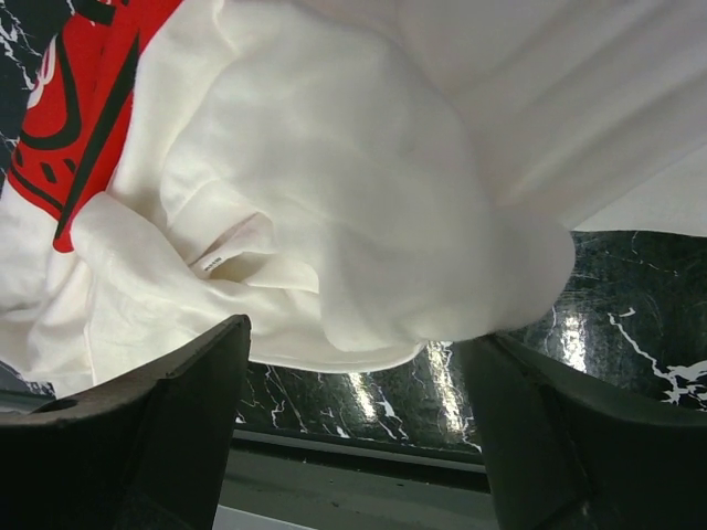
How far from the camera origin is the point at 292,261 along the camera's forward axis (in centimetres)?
19.5

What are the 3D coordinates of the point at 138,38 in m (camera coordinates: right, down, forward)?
(-0.081, -0.086, 0.158)

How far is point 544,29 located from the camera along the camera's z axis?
13.0cm

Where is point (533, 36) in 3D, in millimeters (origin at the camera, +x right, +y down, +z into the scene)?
(53, -71, 130)

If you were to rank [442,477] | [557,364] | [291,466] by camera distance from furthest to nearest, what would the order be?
[291,466], [442,477], [557,364]

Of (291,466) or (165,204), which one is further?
(291,466)

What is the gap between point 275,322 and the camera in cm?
22.0

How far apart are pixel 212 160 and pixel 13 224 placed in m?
0.202

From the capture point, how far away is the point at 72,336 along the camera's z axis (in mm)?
303

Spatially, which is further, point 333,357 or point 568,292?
point 333,357

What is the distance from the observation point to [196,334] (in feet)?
0.796

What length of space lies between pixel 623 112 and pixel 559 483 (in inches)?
4.18

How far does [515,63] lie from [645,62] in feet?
0.117

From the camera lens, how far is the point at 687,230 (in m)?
0.159

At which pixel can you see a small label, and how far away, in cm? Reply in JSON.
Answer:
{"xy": [227, 248], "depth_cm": 19.6}

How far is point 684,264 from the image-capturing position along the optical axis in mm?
167

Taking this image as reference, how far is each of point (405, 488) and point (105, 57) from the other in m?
0.333

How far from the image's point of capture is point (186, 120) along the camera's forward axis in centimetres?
17.2
